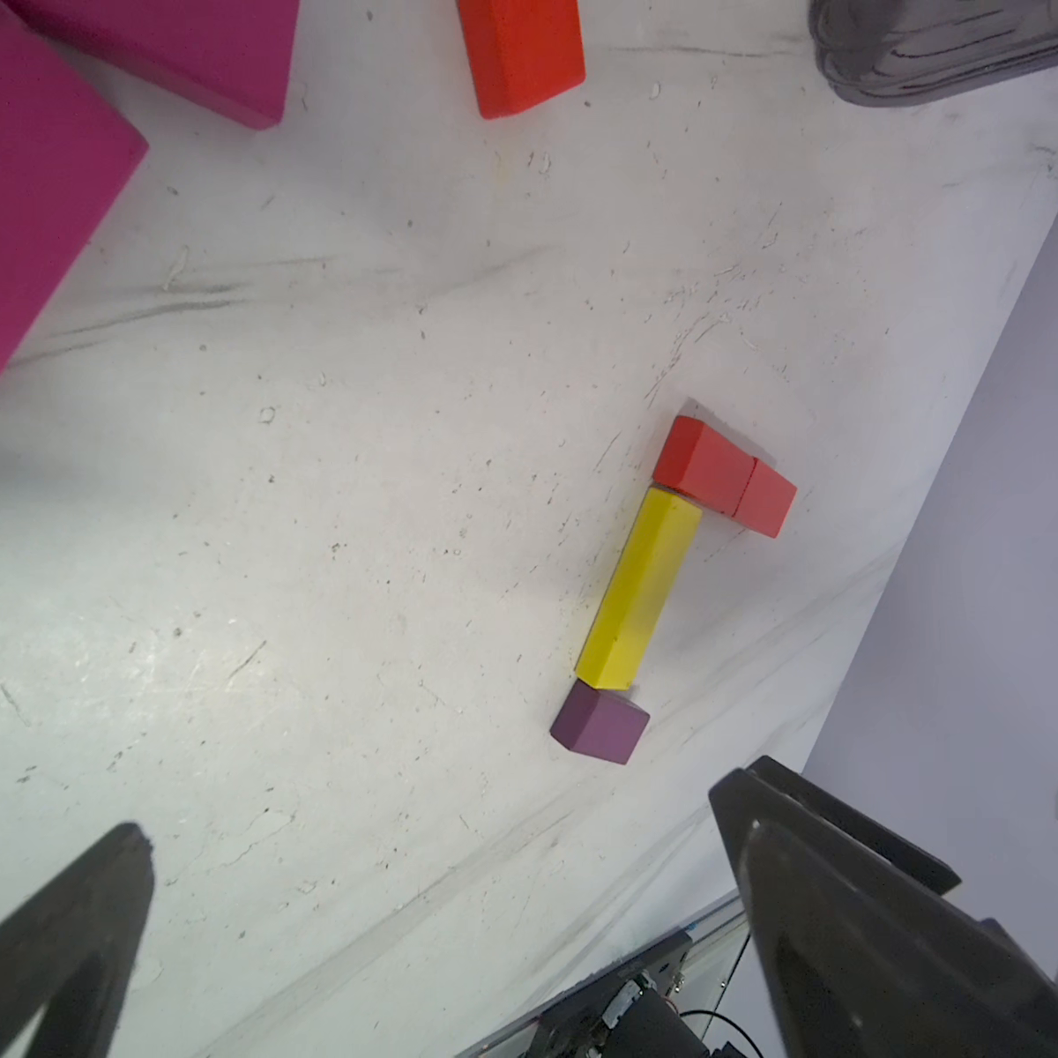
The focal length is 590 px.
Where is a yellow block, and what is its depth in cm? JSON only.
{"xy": [664, 531], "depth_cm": 26.5}
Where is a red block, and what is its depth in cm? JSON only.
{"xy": [523, 34], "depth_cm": 14.8}
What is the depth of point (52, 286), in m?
0.107
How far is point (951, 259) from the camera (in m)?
0.404
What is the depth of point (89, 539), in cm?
13.7
